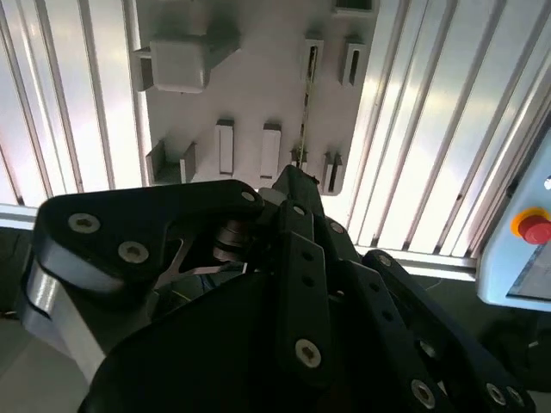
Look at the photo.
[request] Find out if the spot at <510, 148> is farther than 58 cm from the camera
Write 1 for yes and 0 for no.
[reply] 0
